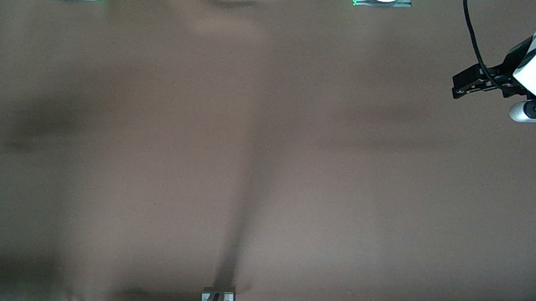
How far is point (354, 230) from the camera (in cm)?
101.4
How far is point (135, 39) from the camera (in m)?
1.203
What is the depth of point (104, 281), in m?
0.975
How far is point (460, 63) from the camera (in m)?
1.175
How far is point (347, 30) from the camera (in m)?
1.206
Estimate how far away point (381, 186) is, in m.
1.051
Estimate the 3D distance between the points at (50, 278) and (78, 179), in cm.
26.1
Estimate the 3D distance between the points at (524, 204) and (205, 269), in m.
0.886
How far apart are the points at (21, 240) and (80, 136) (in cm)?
31.2
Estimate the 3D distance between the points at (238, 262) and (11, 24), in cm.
102.0
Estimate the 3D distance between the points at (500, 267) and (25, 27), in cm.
153.7
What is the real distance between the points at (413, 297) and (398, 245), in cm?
12.6
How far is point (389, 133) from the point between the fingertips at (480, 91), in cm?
43.2
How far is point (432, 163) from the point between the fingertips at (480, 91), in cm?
44.5
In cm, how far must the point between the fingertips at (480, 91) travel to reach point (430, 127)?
45.7
